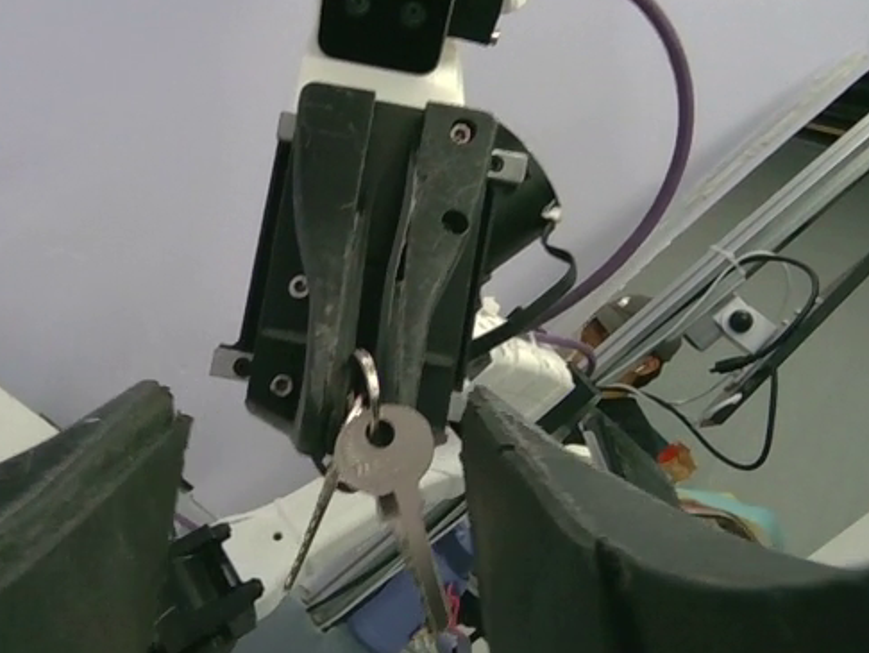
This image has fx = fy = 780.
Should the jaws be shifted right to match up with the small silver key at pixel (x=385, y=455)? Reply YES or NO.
YES

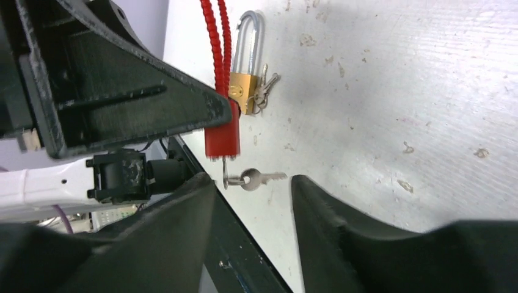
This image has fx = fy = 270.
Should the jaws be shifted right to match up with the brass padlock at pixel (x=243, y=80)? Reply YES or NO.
NO

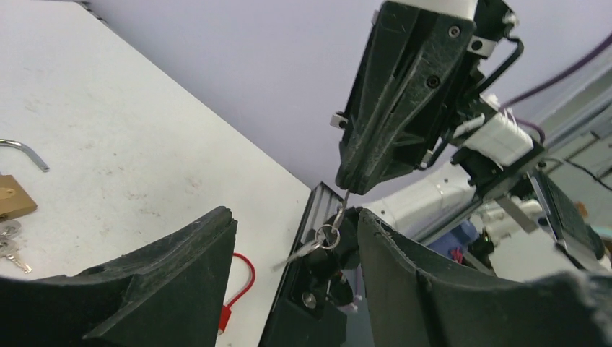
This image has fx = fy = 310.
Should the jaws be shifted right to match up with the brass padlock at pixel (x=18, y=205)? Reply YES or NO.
NO

